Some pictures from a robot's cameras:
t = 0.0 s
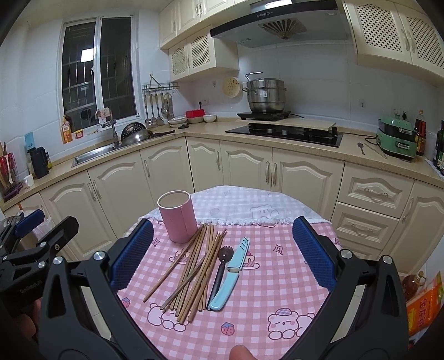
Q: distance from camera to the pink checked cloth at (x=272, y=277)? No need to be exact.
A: about 276 mm
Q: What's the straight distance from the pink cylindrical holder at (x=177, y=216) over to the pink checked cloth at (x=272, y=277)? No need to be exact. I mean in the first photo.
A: about 236 mm
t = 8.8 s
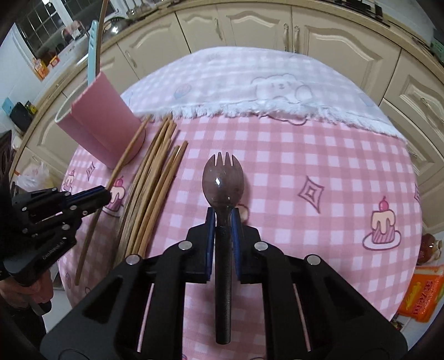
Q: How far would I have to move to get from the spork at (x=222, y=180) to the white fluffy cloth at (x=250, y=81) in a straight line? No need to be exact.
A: about 164 mm
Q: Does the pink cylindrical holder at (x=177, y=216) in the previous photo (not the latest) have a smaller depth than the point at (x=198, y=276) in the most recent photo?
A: no
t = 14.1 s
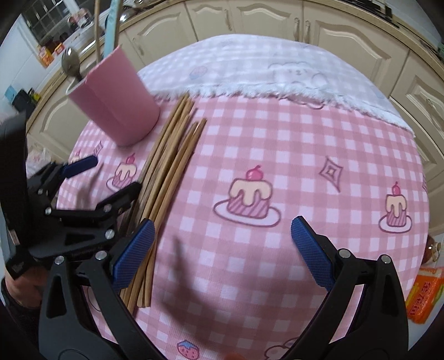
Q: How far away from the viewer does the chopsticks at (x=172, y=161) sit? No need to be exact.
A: about 163 mm
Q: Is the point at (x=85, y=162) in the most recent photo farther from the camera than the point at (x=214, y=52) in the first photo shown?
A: no
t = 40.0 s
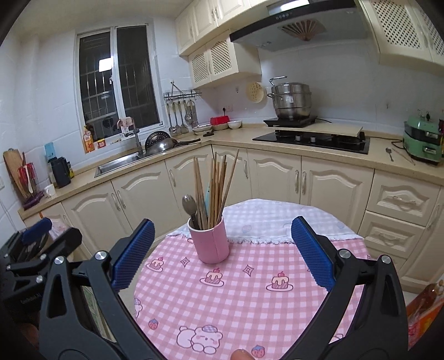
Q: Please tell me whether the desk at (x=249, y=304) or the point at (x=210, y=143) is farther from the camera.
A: the point at (x=210, y=143)
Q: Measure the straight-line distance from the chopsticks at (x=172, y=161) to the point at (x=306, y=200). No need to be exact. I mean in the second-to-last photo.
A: about 127 mm
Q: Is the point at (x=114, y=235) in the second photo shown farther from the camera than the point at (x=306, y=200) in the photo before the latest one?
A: yes
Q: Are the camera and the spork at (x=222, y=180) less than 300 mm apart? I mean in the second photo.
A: yes
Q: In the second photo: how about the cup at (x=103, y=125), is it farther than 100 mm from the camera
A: yes
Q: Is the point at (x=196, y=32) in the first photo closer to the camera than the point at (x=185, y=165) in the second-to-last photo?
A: no
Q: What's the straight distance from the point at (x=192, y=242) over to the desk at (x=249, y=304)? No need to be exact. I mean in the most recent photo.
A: about 247 mm
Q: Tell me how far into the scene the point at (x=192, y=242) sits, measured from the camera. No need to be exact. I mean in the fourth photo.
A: about 445 mm
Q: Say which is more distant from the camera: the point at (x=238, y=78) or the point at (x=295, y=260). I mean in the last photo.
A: the point at (x=238, y=78)
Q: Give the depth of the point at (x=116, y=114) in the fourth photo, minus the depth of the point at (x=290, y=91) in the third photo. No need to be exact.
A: 1261 mm
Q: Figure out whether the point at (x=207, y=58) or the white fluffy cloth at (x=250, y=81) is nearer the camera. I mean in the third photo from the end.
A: the white fluffy cloth at (x=250, y=81)
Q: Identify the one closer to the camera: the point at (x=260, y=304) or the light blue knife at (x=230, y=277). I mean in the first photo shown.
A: the point at (x=260, y=304)
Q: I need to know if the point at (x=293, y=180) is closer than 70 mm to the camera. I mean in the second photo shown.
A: no
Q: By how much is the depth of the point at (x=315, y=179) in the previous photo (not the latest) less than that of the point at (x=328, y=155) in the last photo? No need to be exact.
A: 573 mm
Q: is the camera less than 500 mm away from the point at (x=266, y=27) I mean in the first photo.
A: no
